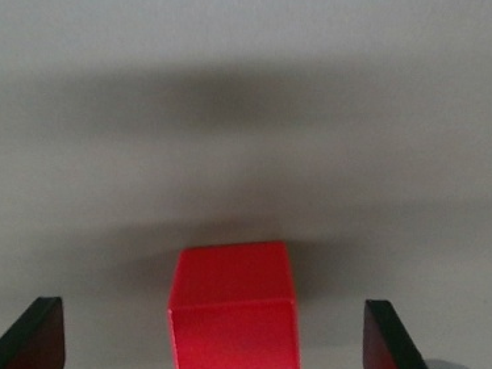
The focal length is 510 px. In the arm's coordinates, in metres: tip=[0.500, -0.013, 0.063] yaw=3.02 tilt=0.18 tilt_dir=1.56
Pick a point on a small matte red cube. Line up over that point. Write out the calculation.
Small matte red cube: pixel (232, 342)
Going straight down, the gripper lands at: (221, 218)
Error right in the picture ≈ 0.005 m
Error up in the picture ≈ -0.029 m
Picture right, in the arm's axes = (cos(yaw), sin(yaw)) = (cos(3.02), sin(3.02)) = (-0.993, 0.121)
Picture up, in the arm's axes = (-sin(yaw), cos(yaw)) = (-0.121, -0.993)
Move = error right · picture right + error up · picture up = 0.005 · (-0.993, 0.121) + (-0.029) · (-0.121, -0.993) = (-0.001, 0.029) m
Goal = tip + move = (0.500, -0.013) + (-0.001, 0.029) = (0.499, 0.016) m
Distance to move = √((-0.001)² + 0.029²) = 0.029 m
Lined up to begin with (within 0.02 m)? 0.029 ≥ 0.02, so no
